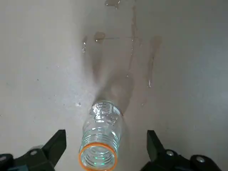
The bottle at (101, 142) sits 13mm from the gripper's fingertips.
